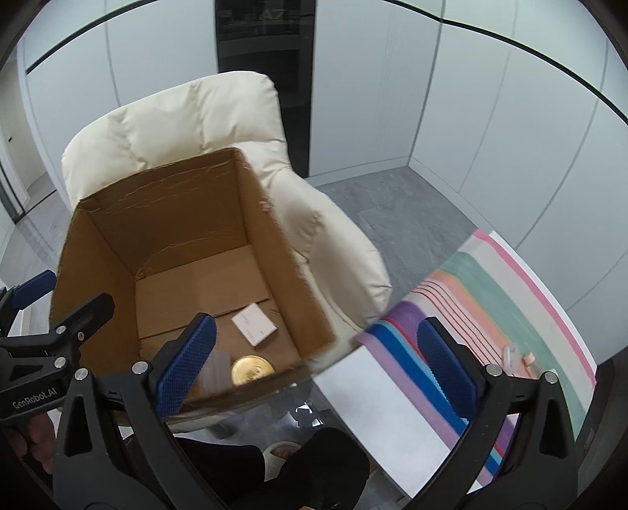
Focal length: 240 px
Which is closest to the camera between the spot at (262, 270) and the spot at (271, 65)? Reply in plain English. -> It looks like the spot at (262, 270) is nearer.
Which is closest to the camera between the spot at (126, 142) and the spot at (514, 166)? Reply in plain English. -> It looks like the spot at (126, 142) is nearer.
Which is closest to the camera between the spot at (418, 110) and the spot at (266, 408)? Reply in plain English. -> It looks like the spot at (266, 408) is nearer.
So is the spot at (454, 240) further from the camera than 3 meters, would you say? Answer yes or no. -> No
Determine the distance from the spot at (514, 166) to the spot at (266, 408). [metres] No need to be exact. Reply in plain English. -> Somewhere around 1.44 meters.
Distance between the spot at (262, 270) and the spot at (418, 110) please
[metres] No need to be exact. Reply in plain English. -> Approximately 1.35 meters.
